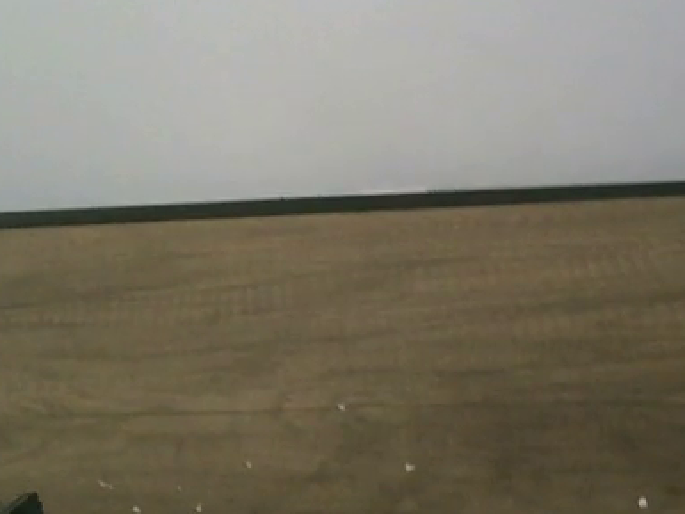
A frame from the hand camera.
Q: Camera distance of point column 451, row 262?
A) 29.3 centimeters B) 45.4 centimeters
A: B
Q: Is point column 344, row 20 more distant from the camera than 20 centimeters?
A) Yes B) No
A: A
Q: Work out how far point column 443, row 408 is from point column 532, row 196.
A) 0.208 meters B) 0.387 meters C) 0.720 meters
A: A
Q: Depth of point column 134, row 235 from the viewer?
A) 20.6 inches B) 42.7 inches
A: A
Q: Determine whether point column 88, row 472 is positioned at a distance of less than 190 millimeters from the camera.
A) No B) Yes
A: A
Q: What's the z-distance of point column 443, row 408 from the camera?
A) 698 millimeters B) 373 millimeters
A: B
